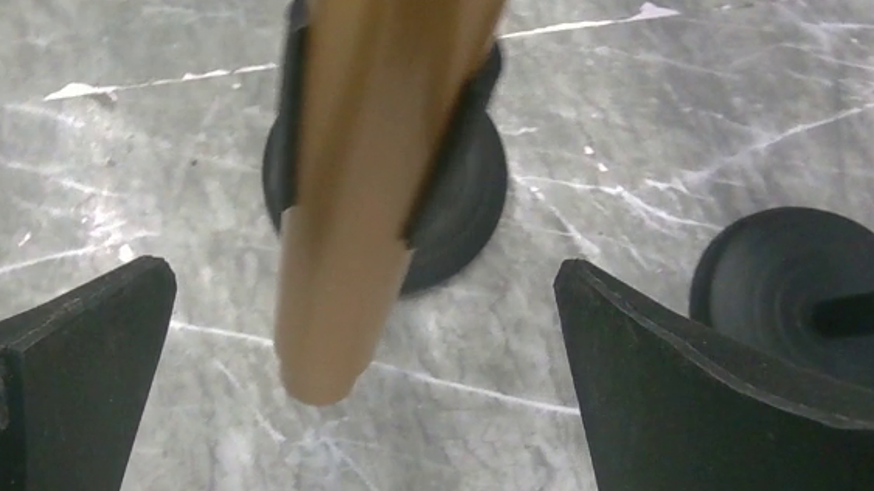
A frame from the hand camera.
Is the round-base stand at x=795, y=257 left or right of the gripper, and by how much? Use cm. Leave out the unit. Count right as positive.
19.5
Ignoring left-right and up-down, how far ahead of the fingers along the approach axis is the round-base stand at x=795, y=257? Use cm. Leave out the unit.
9.4
